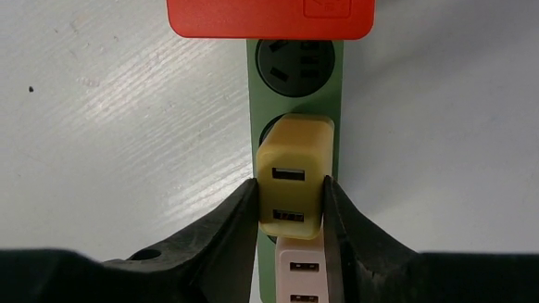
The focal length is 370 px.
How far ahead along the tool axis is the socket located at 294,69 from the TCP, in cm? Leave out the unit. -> 5.4
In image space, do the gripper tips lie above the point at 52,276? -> yes
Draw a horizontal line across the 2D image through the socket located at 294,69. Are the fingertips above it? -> no
